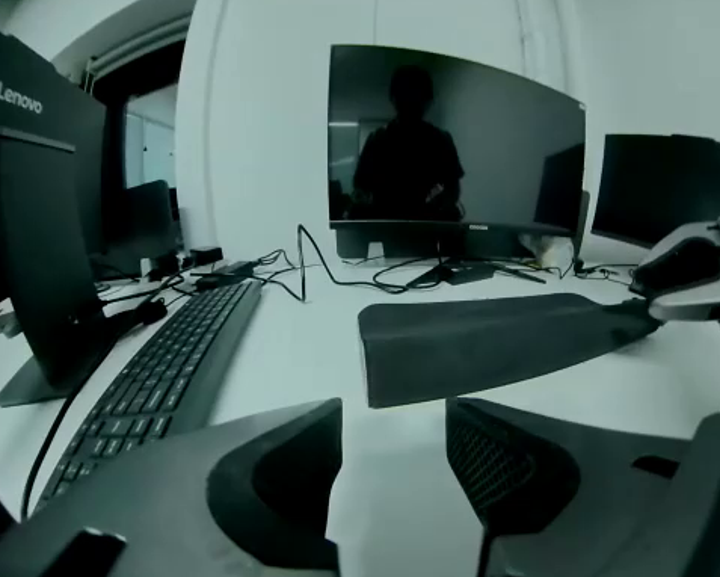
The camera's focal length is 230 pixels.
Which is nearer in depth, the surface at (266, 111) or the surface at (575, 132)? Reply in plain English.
The surface at (575, 132), it seems.

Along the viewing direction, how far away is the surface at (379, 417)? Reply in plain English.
About 0.162 metres.

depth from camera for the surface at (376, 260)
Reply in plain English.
The depth is 0.556 metres.

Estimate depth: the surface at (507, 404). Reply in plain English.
I'd estimate 0.155 metres.

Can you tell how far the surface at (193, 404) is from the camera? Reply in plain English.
It's 0.157 metres away.

